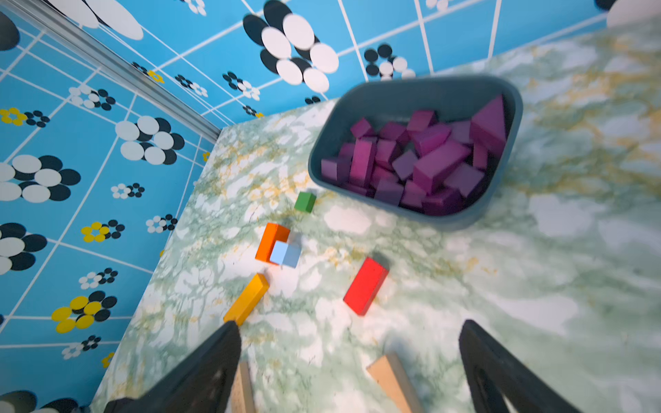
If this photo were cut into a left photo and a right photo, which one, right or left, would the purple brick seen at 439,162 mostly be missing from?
left

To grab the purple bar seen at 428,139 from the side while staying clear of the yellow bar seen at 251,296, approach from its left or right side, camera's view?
right

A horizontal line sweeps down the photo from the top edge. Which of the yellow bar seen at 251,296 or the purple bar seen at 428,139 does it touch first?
the purple bar

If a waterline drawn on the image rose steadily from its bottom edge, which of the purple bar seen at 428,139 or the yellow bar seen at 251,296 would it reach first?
the yellow bar

